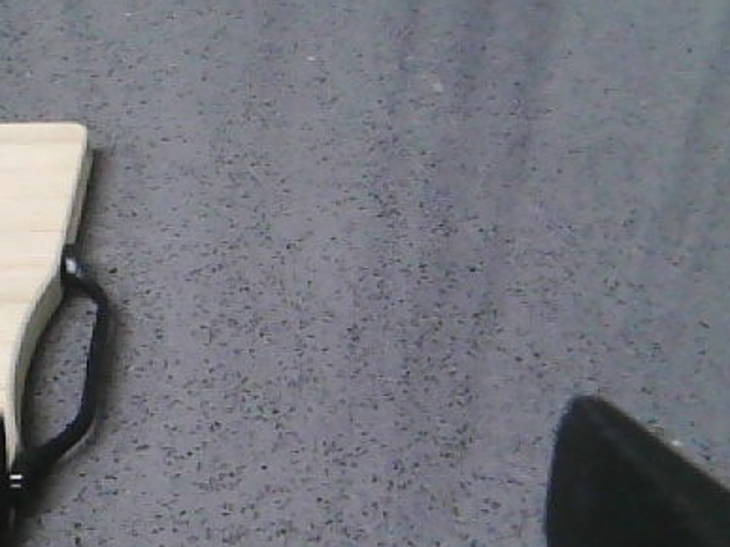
Estimate the distance between the camera and pixel <285, 68>. Use inches.
19.7 inches

Which has the larger distance to the camera, pixel <108, 481> or pixel <487, 70>?
pixel <487, 70>

How far would I have to move to get from pixel <685, 91> to pixel <351, 438> in a straight line? Use inches.
11.5 inches

